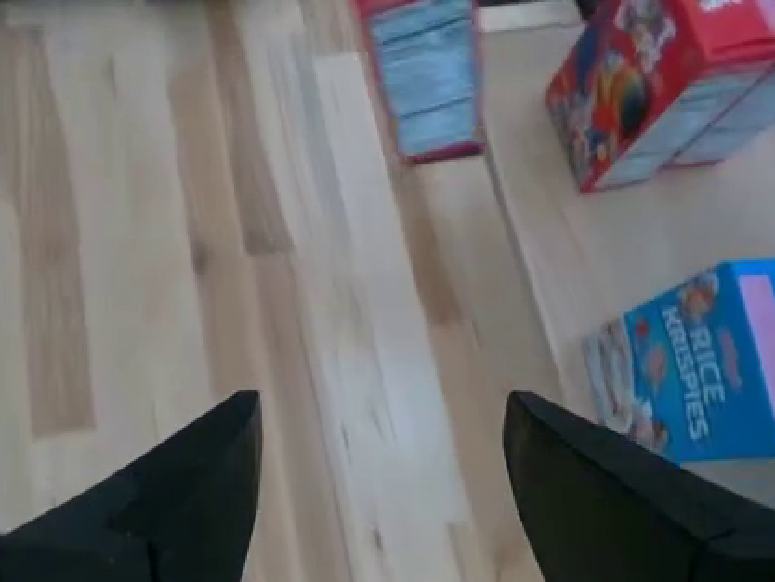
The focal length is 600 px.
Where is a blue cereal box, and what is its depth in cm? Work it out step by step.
Location: (735, 376)
Edges: (720, 266), (750, 457)
Apparent size = √((750 − 720)² + (457 − 266)²) = 193 px
Physical size ≈ 7.0 cm
Depth = focal length × physical size ÷ apparent size = 600 × 7.0 ÷ 193 = 21.8 cm
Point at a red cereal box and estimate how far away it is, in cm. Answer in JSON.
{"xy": [417, 12], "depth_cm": 21.6}
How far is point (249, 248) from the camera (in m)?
0.497
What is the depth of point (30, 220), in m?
0.492
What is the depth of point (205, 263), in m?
0.491
